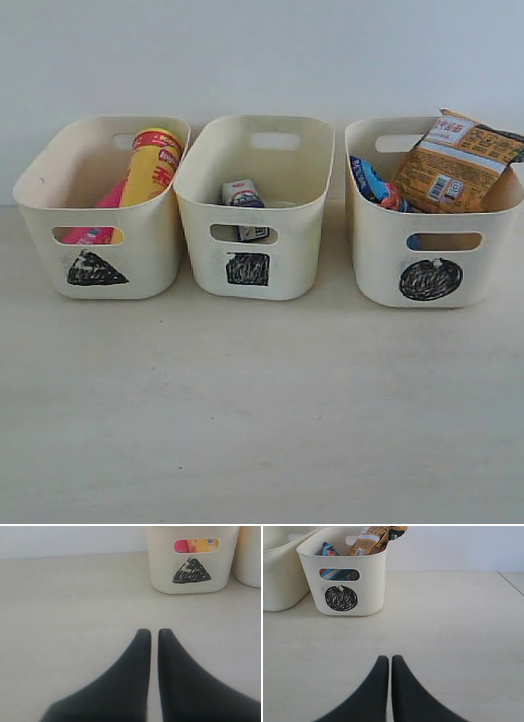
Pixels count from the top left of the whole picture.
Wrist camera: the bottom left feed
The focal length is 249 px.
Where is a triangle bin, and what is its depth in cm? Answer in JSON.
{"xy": [163, 574], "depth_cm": 47.9}
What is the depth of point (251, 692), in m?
0.314
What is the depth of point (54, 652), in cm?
38.9
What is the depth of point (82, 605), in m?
0.494
